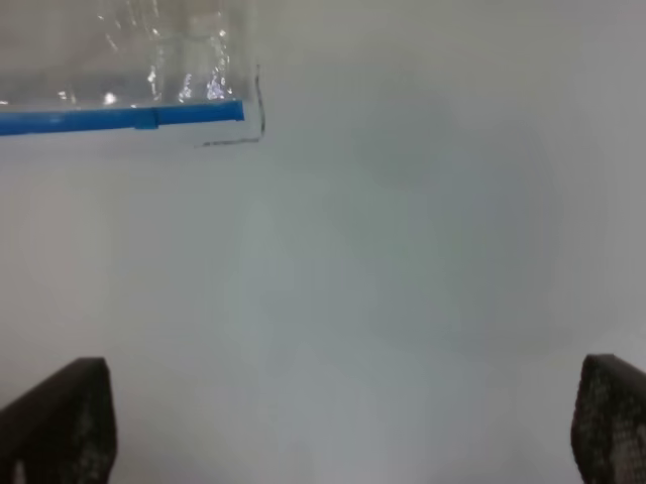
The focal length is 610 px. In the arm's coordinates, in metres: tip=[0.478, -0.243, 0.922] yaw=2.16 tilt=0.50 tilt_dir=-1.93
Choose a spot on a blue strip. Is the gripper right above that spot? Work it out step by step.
Blue strip: at (139, 118)
Spot straight below the gripper: (434, 307)
Error right in the picture ≈ -0.159 m
Error up in the picture ≈ 0.099 m
Picture right, in the arm's axes = (cos(yaw), sin(yaw)) = (cos(2.16), sin(2.16)) = (-0.556, 0.831)
Picture up, in the arm's axes = (-sin(yaw), cos(yaw)) = (-0.831, -0.556)
Move = error right * picture right + error up * picture up = -0.159 * (-0.556, 0.831) + 0.099 * (-0.831, -0.556) = (0.006, -0.187) m
Goal = tip + move = (0.478, -0.243) + (0.006, -0.187) = (0.484, -0.430) m
Length of the move = sqrt(0.006^2 + (-0.187)^2) = 0.187 m
Lined up (within 0.02 m)? 0.187 >= 0.02, so no
